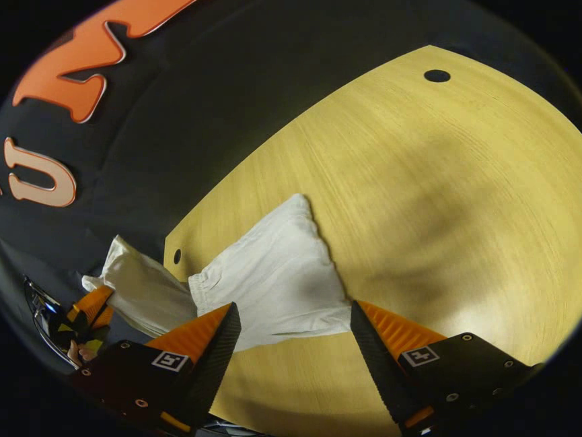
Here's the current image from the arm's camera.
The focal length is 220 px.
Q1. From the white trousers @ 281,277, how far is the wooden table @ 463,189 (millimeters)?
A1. 265mm

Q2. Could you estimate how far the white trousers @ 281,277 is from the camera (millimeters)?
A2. 280mm

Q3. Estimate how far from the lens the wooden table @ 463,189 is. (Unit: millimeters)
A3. 193mm

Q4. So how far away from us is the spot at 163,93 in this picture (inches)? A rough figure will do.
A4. 12in

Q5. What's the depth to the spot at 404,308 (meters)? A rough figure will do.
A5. 0.20m

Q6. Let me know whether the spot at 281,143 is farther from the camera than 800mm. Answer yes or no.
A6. no

